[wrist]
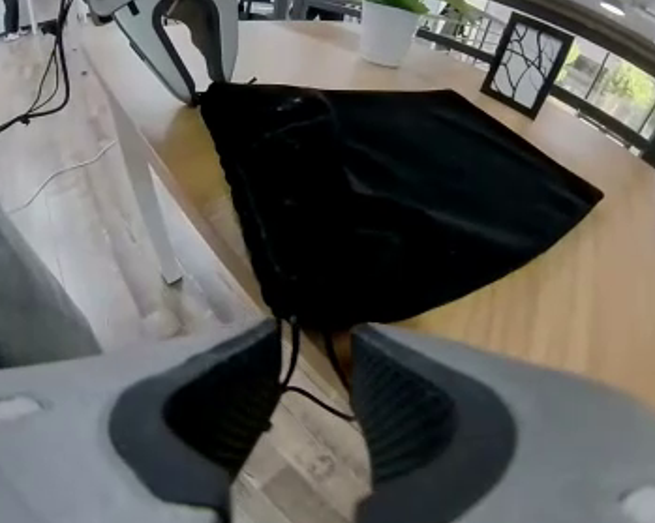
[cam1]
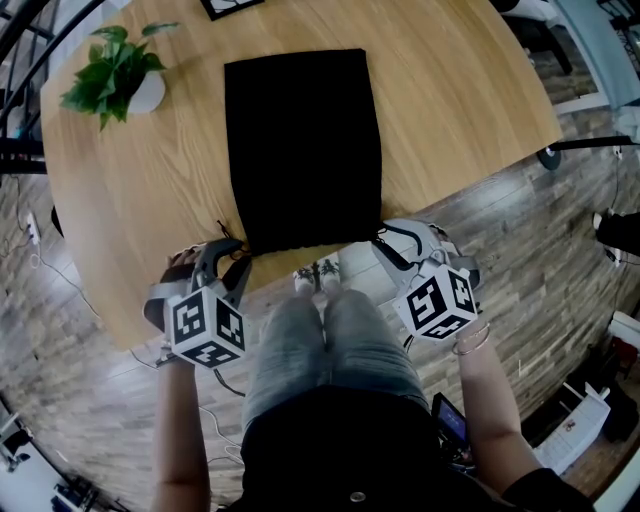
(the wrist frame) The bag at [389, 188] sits 176 mm from the camera.
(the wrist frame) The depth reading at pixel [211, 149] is 179 mm.
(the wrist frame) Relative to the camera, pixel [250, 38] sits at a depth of 387 mm.
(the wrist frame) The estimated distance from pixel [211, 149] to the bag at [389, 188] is 127 mm.
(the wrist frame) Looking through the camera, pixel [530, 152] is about 267 mm away.
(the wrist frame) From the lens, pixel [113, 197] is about 1086 mm away.
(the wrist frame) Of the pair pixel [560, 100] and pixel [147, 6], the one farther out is pixel [560, 100].
